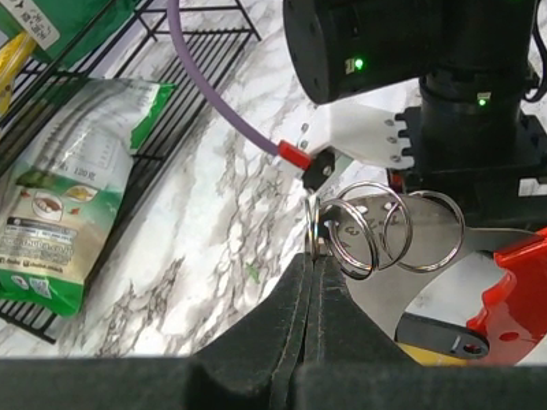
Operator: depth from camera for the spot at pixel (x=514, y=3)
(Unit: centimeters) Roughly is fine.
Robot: Depth: 23 centimeters.
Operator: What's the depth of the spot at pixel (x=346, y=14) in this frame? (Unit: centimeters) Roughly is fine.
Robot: 22 centimeters or so.
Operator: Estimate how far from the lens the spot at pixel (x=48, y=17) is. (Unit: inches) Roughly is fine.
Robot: 19 inches, roughly.
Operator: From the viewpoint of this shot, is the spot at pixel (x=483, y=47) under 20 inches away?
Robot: Yes
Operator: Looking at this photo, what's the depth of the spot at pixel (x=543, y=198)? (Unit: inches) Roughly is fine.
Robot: 11 inches.
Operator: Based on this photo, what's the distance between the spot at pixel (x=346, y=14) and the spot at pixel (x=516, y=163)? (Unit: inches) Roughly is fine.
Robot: Best guess: 5 inches.
